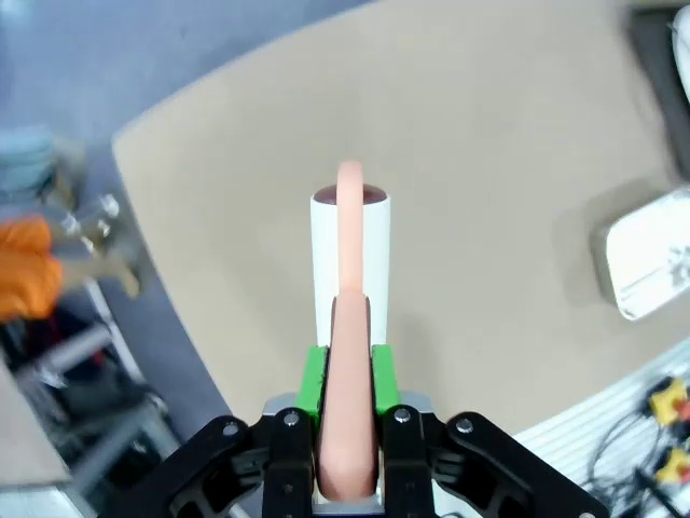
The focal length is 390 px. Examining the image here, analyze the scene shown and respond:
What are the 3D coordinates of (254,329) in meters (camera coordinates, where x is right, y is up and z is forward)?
(-0.112, -0.081, 0.480)

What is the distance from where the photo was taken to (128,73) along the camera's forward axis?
4.228 ft

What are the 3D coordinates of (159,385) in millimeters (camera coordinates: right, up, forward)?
(-794, -517, 1499)

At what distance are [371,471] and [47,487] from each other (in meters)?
1.375

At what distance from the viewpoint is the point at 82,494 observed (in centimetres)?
90.0

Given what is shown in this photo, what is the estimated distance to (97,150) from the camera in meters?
1.348

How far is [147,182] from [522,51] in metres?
0.505

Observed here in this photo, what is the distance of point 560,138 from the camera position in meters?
0.415

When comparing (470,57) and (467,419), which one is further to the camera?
(470,57)

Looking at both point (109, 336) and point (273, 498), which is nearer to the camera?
point (273, 498)

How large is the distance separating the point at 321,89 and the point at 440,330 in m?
0.321

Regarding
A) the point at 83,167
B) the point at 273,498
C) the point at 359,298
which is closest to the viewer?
the point at 273,498

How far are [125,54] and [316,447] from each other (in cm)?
173.2

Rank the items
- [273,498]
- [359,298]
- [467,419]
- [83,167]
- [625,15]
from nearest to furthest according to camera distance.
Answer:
[273,498] → [467,419] → [359,298] → [625,15] → [83,167]

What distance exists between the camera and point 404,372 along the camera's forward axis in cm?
47.5

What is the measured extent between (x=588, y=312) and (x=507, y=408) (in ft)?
0.552

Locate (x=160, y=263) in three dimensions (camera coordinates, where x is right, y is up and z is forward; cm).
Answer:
(-24.1, 0.2, 47.4)

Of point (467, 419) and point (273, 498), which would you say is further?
point (467, 419)

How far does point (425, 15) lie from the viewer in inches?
15.75

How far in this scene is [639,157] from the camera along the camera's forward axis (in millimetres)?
408

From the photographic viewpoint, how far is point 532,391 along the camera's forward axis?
1.536 ft

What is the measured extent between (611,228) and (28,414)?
1383mm

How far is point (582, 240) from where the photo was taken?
43.3 cm
